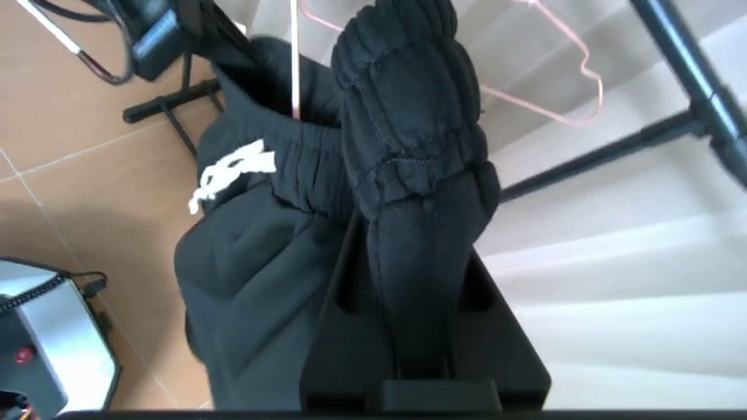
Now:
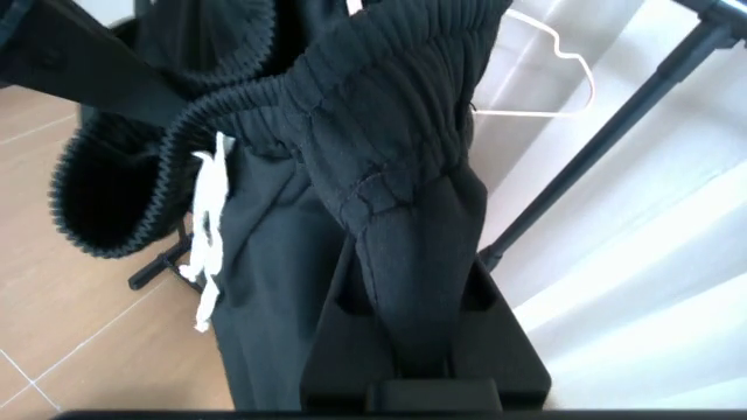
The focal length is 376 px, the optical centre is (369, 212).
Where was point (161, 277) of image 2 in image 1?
[156, 118]
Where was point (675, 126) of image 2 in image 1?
[654, 167]
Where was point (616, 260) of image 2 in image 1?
[556, 254]
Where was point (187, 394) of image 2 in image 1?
[157, 234]
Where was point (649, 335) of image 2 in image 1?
[554, 319]
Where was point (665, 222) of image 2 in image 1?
[608, 240]
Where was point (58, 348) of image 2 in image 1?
[46, 152]
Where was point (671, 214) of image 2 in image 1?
[615, 236]
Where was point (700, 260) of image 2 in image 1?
[618, 279]
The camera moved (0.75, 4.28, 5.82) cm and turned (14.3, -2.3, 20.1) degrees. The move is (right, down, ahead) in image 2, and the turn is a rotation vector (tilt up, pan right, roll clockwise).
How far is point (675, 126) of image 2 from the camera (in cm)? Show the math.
Same point in image 1: (654, 167)
Lens distortion: small
Without the rotation = (654, 167) rotated by (-14.3, 2.3, -20.1) degrees = (652, 161)
Shift in y = 161 − 126 = 35 px
Pixels from centre = 161 − 212 = -51 px
Depth = (focal length × move down − pixels from centre × move ahead) ÷ shift = (376 × 4.28 − (-51) × 5.82) ÷ 35 = (1609.28 − (-296.82)) ÷ 35 = 1906.1 ÷ 35 = 54.5 cm
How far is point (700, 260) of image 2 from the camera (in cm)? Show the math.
Same point in image 1: (618, 279)
Lens distortion: too large to triangulate
Estimated depth ≈ 64.0 cm
